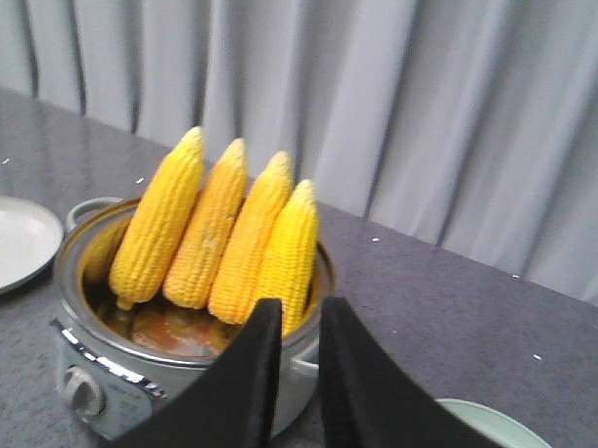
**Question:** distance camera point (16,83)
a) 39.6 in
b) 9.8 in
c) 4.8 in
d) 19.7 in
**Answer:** a) 39.6 in

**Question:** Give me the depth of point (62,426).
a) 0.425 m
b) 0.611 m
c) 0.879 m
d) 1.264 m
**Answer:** a) 0.425 m

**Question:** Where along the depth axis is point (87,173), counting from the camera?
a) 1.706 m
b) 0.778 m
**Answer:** b) 0.778 m

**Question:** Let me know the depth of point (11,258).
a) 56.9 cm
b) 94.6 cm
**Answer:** a) 56.9 cm

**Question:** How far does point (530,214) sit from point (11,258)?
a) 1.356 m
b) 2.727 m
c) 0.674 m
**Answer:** c) 0.674 m

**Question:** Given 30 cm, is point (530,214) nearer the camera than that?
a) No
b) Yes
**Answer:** a) No

